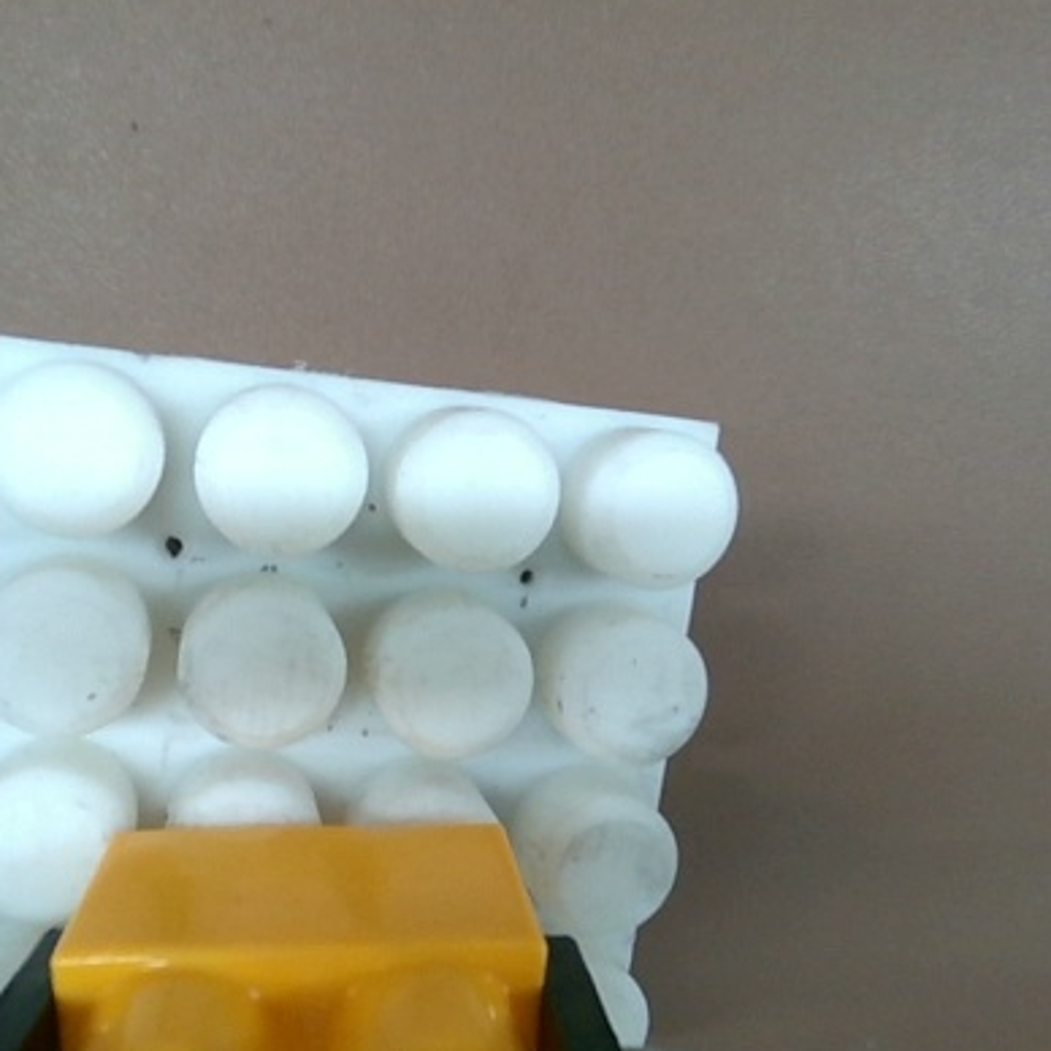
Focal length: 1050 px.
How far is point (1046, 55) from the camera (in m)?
0.195
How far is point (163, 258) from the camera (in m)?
0.177
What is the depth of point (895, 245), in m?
0.197
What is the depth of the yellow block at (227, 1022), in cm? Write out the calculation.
Physical size ≈ 6.0 cm
Endpoints: (60, 1022), (534, 1022)
Size in pixels = 534 - 60 = 474 px
Distance from the camera = focal length * physical size / size in pixels = 1050 * 6.0 / 474 = 13.3 cm
